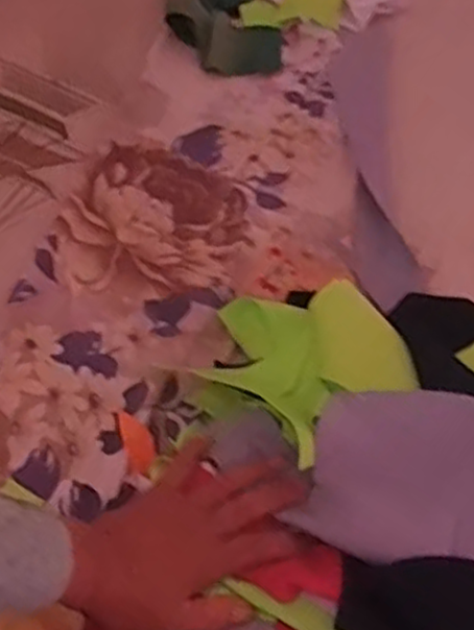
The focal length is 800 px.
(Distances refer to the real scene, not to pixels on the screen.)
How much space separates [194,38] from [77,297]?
297mm

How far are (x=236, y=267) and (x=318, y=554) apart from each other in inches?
10.44

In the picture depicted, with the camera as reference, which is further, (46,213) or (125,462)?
(46,213)

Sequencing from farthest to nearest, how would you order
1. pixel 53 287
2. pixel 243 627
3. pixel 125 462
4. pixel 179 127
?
pixel 179 127 → pixel 53 287 → pixel 125 462 → pixel 243 627

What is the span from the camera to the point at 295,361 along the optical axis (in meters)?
0.591

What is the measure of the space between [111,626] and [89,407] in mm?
188

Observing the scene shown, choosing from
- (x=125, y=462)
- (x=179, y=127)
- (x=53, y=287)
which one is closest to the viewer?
(x=125, y=462)

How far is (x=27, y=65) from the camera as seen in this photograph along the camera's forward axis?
753 millimetres

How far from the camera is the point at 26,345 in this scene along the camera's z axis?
0.626 m

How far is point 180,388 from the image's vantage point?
0.619 metres

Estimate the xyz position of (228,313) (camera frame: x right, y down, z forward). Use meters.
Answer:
(-0.007, -0.001, 0.636)

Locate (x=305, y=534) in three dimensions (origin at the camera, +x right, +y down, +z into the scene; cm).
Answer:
(4.4, 14.3, 51.4)

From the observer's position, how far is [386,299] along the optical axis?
67.7 cm

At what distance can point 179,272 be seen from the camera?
676 mm

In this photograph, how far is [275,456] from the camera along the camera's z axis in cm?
52.7

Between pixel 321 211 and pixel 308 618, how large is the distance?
37.2cm

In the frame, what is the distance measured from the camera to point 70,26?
79.3 cm

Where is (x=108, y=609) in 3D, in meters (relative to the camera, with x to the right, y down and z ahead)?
(-0.077, 0.176, 0.463)

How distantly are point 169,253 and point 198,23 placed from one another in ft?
0.823

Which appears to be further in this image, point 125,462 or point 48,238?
point 48,238

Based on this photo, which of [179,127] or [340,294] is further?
[179,127]

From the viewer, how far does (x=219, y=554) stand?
19.42 inches
